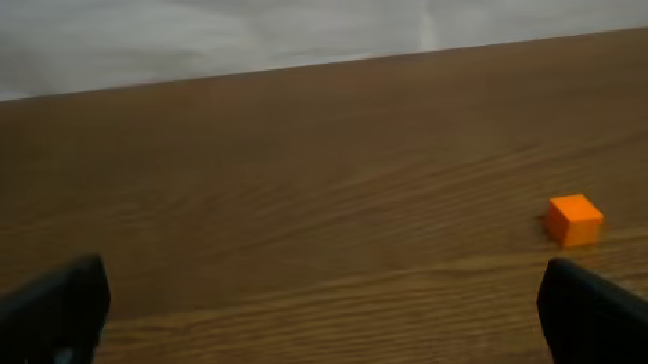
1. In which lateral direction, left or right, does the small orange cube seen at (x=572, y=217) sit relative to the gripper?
Right.
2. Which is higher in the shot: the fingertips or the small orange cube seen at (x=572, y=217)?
The small orange cube seen at (x=572, y=217).
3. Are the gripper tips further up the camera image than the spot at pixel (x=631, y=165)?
No.
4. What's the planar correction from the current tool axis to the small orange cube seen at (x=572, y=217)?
Right: 16.9 centimeters, then down: 13.0 centimeters.
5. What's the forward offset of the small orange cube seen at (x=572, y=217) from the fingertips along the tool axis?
19.4 centimeters.
